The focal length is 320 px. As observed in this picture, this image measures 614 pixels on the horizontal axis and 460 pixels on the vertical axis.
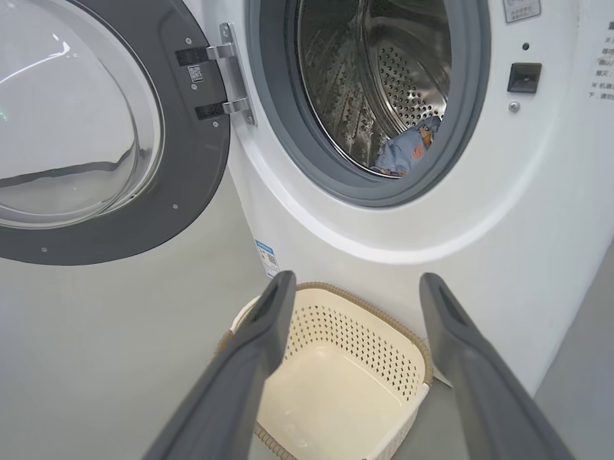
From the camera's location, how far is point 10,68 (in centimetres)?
36.0

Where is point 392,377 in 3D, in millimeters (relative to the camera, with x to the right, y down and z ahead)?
(131, 228, 466)

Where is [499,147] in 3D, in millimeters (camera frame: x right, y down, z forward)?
(164, -71, 248)

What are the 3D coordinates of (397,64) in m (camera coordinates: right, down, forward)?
(0.172, -0.317, 0.574)

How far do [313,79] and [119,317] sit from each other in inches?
26.17

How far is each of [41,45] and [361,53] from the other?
46.6cm

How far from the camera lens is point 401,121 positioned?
0.605 meters

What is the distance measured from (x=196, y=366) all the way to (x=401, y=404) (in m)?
0.370

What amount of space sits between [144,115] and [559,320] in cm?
53.9

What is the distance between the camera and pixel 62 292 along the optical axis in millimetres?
864

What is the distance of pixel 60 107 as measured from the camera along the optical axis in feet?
1.294

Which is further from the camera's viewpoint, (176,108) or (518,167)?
(176,108)

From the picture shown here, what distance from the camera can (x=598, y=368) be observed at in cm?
42.2

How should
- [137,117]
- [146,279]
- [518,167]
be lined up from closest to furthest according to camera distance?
[518,167] → [137,117] → [146,279]

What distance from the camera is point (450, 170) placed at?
0.297 meters

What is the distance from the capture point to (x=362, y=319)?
478 millimetres

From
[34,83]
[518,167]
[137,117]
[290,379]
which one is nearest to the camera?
[518,167]

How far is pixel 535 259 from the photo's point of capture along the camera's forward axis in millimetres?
252

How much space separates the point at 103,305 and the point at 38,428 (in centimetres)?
29.9

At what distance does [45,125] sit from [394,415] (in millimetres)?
598

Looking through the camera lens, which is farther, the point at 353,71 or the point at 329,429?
the point at 353,71

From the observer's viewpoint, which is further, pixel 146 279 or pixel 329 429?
pixel 146 279

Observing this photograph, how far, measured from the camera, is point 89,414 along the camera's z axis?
21.46 inches
